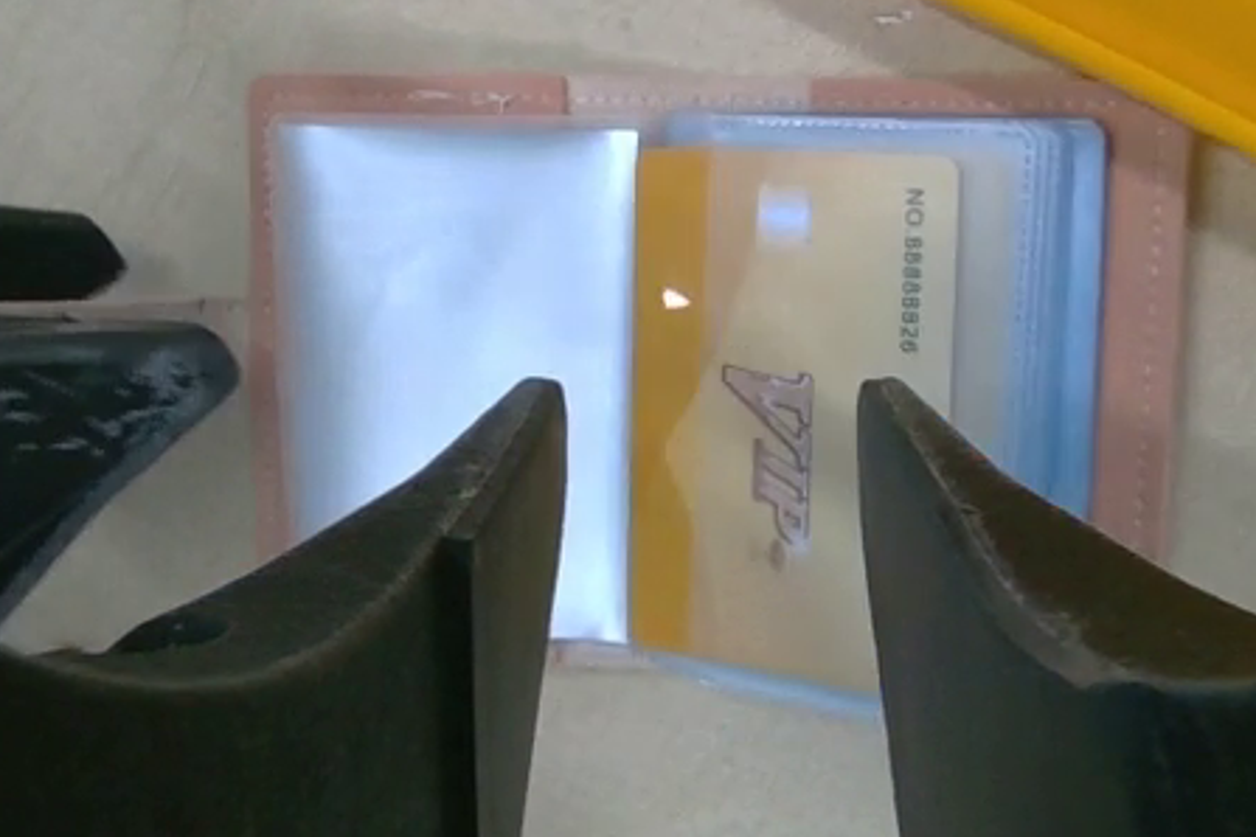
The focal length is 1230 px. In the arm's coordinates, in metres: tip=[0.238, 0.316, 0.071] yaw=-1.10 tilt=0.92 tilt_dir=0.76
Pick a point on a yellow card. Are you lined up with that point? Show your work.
Yellow card: pixel (793, 242)
Going straight down, the gripper lands at: (810, 368)
Error right in the image ≈ -0.003 m
Error up in the image ≈ 0.019 m
Image right, in the arm's axes = (cos(yaw), sin(yaw)) = (cos(-1.10), sin(-1.10)) = (0.454, -0.891)
Image up, in the arm's axes = (-sin(yaw), cos(yaw)) = (0.891, 0.454)
Move = error right × image right + error up × image up = -0.003 × (0.454, -0.891) + 0.019 × (0.891, 0.454) = (0.016, 0.011) m
Target = tip + move = (0.238, 0.316) + (0.016, 0.011) = (0.254, 0.327) m
Length of the move = √(0.016² + 0.011²) = 0.019 m
Lined up (within 0.02 m)? 0.019 < 0.02, so yes
